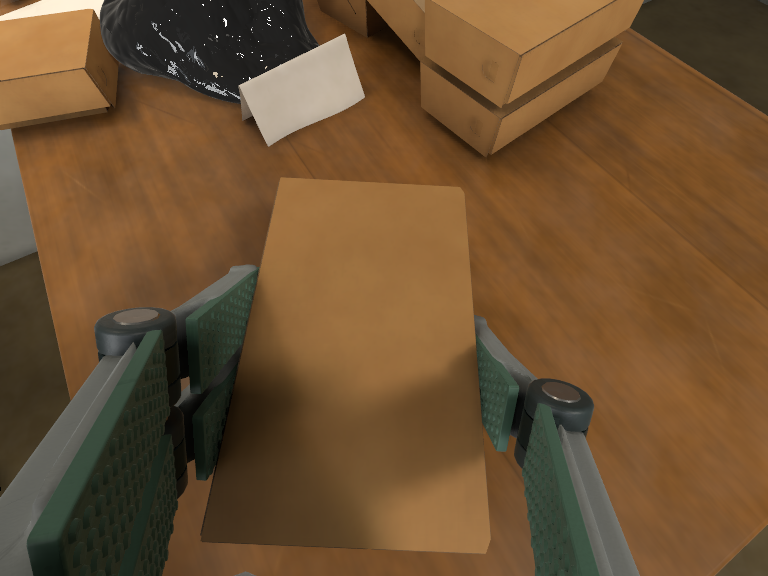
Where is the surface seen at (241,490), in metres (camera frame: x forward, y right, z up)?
(0.133, -0.049, -0.069)

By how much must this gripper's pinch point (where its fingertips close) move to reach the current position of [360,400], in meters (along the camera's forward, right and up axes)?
(-0.025, 0.002, -0.016)

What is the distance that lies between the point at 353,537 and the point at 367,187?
0.15 meters

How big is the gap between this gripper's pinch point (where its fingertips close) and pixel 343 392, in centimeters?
2.7

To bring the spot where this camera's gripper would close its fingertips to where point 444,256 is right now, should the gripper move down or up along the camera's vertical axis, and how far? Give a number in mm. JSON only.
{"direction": "up", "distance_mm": 42}

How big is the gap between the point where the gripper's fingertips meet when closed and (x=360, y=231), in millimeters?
56

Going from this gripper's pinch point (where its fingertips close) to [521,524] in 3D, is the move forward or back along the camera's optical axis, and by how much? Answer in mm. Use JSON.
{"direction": "forward", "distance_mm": 43}

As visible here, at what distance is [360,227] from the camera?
18.7 centimetres

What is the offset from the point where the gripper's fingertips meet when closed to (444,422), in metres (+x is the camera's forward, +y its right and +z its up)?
(-0.028, 0.034, -0.023)

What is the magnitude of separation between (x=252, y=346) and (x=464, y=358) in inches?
3.40

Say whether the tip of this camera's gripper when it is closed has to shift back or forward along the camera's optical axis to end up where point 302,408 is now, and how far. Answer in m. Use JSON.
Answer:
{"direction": "back", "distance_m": 0.027}

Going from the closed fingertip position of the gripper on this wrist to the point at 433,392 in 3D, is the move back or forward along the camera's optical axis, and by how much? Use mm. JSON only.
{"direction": "back", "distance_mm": 23}

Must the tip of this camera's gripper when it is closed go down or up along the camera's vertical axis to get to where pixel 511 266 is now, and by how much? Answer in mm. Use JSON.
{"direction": "up", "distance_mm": 44}

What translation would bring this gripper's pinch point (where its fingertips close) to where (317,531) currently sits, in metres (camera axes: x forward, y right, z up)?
(-0.045, -0.011, -0.053)

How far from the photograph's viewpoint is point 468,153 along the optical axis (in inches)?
13.74

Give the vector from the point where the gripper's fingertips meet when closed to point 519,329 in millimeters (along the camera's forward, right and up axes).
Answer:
(97, 106, -1)

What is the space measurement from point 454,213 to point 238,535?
159 mm

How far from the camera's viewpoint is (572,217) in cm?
31.5

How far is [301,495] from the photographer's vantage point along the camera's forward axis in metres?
0.13

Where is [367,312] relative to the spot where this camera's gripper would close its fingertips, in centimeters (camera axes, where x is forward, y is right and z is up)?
(-0.8, 0.4, 1.7)
